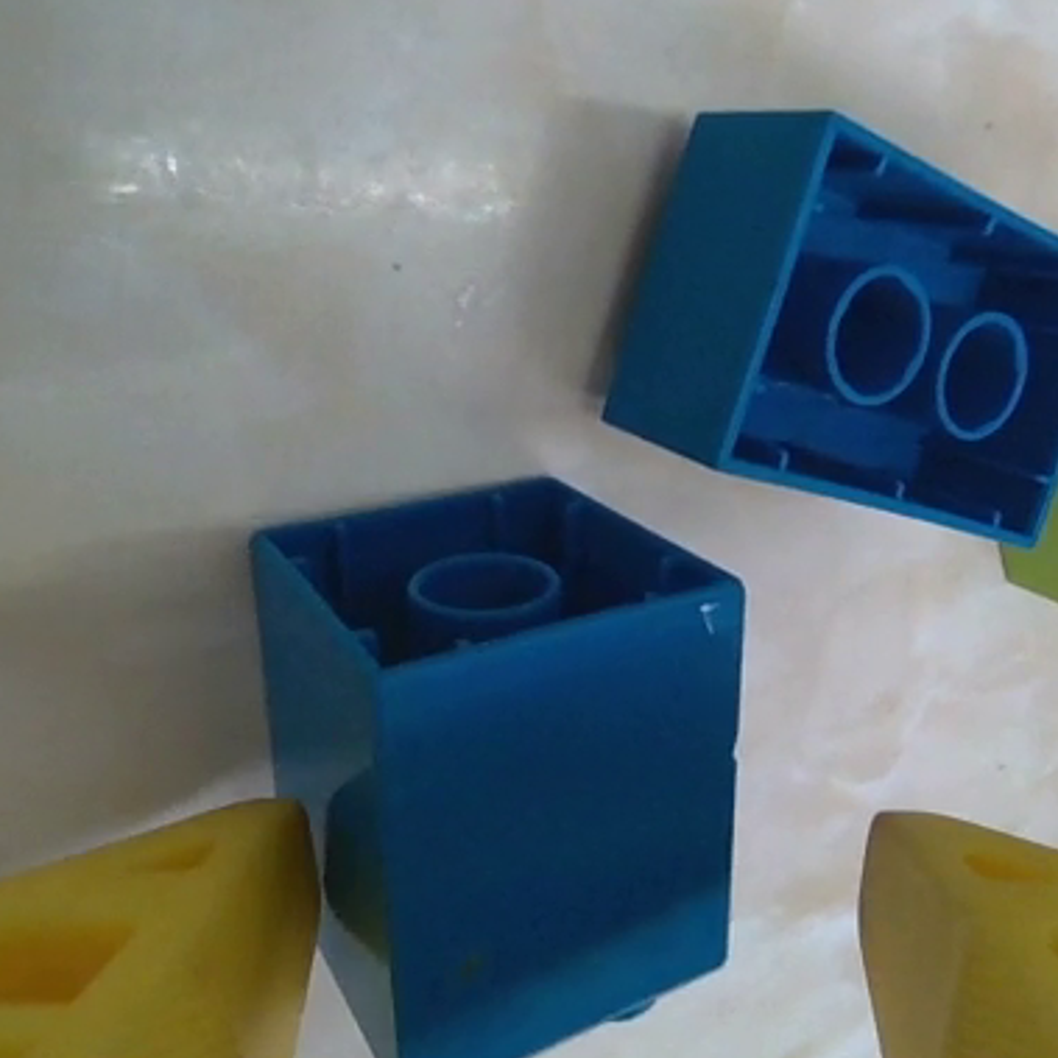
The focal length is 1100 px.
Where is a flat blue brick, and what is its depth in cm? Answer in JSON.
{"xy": [866, 328], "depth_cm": 10.7}
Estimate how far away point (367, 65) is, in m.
0.094
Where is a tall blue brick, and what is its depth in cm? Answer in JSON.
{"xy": [520, 791], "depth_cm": 8.0}
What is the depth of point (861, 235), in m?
0.106
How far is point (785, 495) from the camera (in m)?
0.131
